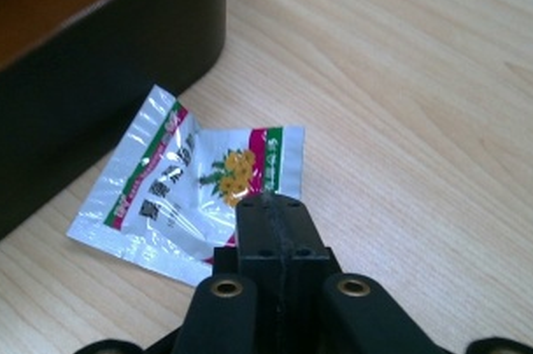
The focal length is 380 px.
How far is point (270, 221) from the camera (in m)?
0.093
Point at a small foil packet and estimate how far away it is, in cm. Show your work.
Pixel: (183, 169)
Opposite edges: (160, 271), (216, 130)
Size in pixels = sqrt((216 - 160)^2 + (271 - 130)^2) = 152 px
Real size ≈ 6.3 cm
Distance = focal length * real size / size in pixels = 380 * 6.3 / 152 = 15.8 cm
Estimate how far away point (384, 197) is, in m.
0.163
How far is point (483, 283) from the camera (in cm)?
14.8
